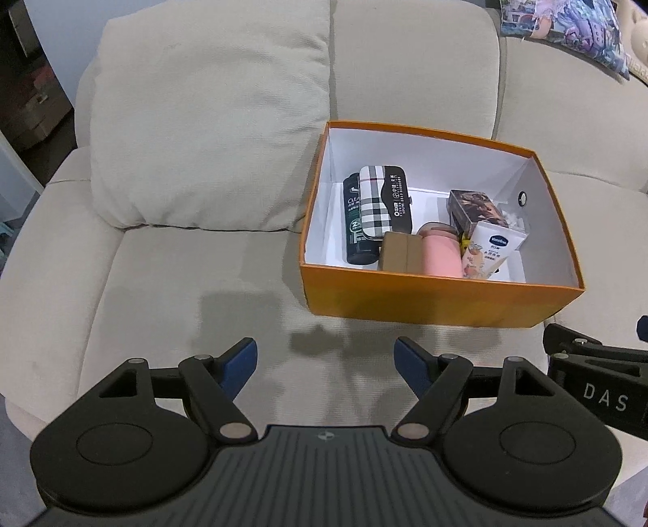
Input: Between the Vaseline tube at pixel x=491, y=251 and the dark bottle at pixel x=354, y=226, what's closest to the camera?
Output: Vaseline tube
Input: Which is the closer of the two, the pink cylinder at pixel x=441, y=257 or the plaid case at pixel x=378, y=200?
Output: pink cylinder
Input: Which lies at the greater depth: the brown printed box at pixel x=476, y=206 or the orange box at pixel x=425, y=302?
Output: brown printed box
Input: Tell me the distance from the camera to the beige pillow at pixel x=211, y=121. Answer in cm. Just the number.
Output: 34.9
Input: i need the depth for the small brown box at pixel x=399, y=253
Answer in cm. Just the number.
Output: 30.6
Input: What distance separates the spot at x=360, y=235 from the camera, in cm? Just the number.
Output: 34.0
Input: Judging from the image, how far is the pink cylinder at pixel x=441, y=257 from the Vaseline tube at pixel x=491, y=251, in cm? Just the number.
Output: 5.8
Input: What's the camera depth reading for the spot at x=368, y=409, in cm? Just the number.
Output: 28.9
